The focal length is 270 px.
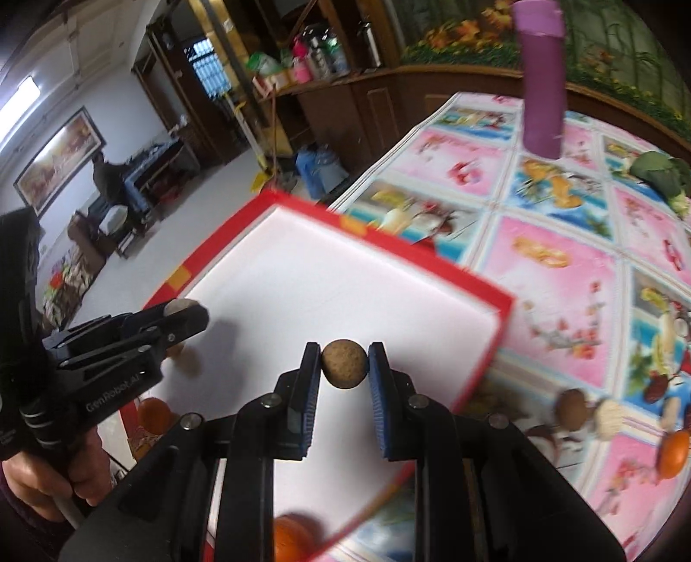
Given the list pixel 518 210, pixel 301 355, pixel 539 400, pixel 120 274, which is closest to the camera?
pixel 539 400

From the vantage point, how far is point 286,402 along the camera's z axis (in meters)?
0.08

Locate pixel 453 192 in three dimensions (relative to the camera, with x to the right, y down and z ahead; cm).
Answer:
(11.4, -9.5, 24.5)

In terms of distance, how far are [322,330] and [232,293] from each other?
9.9 centimetres

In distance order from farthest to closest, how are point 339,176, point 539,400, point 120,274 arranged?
1. point 120,274
2. point 339,176
3. point 539,400

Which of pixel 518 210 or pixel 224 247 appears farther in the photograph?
pixel 224 247

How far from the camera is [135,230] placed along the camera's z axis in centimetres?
256.7

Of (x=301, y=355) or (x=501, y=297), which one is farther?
(x=301, y=355)

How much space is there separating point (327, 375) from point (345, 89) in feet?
4.56

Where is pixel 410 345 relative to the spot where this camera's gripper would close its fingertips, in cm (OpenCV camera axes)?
(4.2, 0.1, 3.2)

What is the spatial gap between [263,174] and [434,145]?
2.15m

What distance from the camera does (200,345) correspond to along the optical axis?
201 millimetres

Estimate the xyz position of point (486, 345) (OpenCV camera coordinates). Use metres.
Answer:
(0.090, 0.038, 0.147)

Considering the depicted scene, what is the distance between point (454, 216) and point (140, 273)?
2812 millimetres

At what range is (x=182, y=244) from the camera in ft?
6.75

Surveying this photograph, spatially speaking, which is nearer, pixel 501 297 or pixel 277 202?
pixel 501 297

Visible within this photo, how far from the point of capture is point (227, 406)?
164 mm

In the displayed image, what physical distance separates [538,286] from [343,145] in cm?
150.9

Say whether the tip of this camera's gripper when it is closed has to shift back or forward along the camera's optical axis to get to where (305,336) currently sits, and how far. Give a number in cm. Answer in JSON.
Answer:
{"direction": "forward", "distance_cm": 5.4}

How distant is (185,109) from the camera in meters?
2.42

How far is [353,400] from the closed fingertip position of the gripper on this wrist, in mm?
39

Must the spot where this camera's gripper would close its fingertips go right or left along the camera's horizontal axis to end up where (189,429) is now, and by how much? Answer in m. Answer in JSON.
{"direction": "left", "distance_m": 0.046}

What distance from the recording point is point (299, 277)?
217mm

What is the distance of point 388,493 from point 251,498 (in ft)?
0.28

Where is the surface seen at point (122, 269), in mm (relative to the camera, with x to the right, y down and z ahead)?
(-2606, -182, 2353)

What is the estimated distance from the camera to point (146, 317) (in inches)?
5.99

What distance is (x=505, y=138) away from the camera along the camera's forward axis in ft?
0.95
